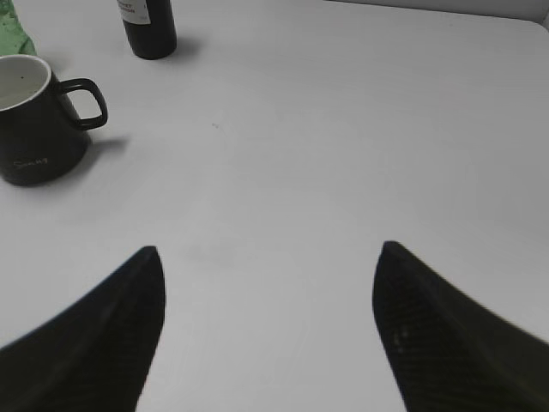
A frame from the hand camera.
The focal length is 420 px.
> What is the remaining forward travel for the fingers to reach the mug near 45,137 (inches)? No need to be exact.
10 inches
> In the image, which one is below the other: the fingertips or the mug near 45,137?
the fingertips
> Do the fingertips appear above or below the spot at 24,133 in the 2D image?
below
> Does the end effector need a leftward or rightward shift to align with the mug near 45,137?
left
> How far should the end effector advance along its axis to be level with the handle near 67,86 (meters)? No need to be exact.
0.29 meters
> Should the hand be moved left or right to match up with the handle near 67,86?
left
